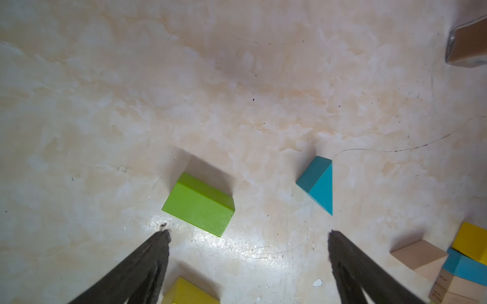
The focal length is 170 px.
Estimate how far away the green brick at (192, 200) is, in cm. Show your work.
Real size ≈ 5.9 cm
Endpoints: (172, 190), (229, 220)
Size in the image = √((229 - 172)² + (220 - 190)²) = 64 px
Distance = focal length · real size / size in the image = 170 · 5.9 / 64 = 15.7 cm
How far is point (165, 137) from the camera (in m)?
0.17
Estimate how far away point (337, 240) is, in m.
0.09
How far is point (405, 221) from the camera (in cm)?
23.5
